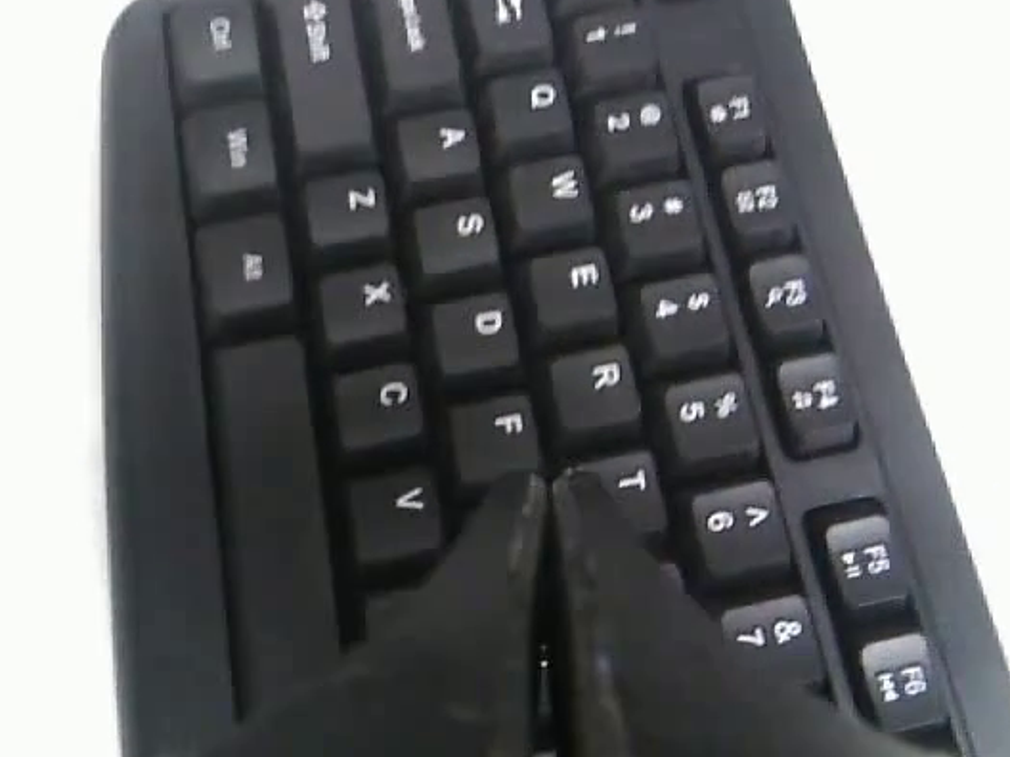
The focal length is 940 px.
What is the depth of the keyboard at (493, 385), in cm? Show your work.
Actual size ~ 14.4 cm
Opposite edges: (106, 408), (904, 362)
Size in pixels = sqrt((904 - 106)**2 + (408 - 362)**2) = 799 px
Depth = focal length * actual size / size in pixels = 940 * 14.4 / 799 = 16.9 cm
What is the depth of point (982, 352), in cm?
18.7
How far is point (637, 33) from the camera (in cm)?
18.6
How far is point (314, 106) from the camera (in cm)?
18.1
